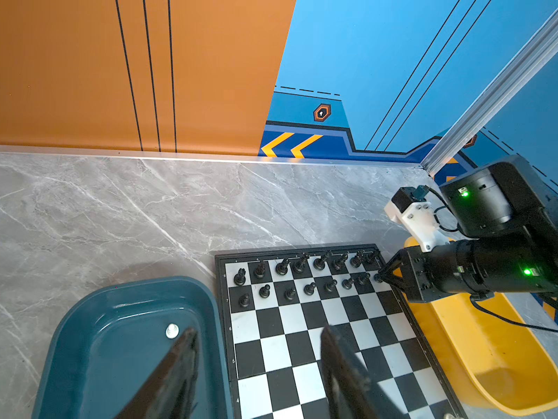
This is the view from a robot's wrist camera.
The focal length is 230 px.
[request] Suppose another picture is butted against this photo's right edge. Is the dark teal tray at (109,345) nearer that shared border than the opposite edge?
[reply] no
[request] In which direction, left or right, would the dark teal tray at (109,345) travel across the frame if it were taken away from the middle?
[reply] left
